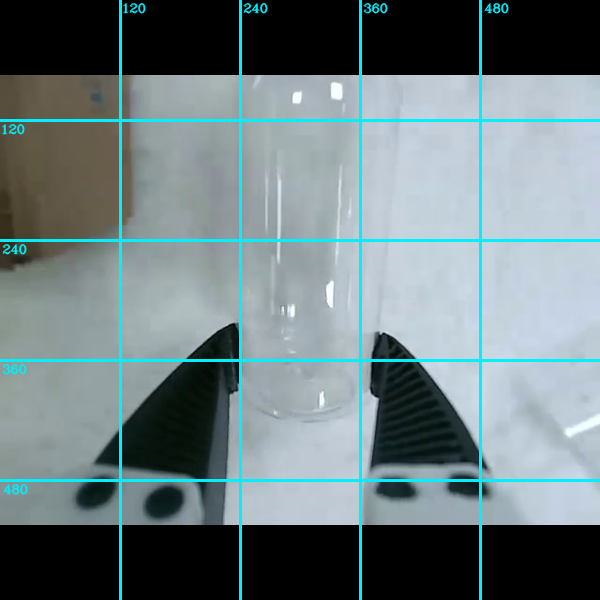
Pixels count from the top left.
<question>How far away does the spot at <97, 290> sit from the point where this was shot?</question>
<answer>0.157 m.</answer>
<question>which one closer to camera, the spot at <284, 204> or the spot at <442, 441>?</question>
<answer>The spot at <442, 441>.</answer>
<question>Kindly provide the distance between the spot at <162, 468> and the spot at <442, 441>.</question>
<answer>0.057 m.</answer>
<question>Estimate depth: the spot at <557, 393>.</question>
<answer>0.169 m.</answer>
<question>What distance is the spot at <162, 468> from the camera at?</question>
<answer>0.081 m.</answer>
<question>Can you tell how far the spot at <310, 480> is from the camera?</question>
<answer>0.188 m.</answer>
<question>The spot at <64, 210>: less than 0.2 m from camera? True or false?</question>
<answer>True.</answer>
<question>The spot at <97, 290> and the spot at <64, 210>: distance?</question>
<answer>0.068 m.</answer>
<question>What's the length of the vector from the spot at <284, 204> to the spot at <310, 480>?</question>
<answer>0.122 m.</answer>
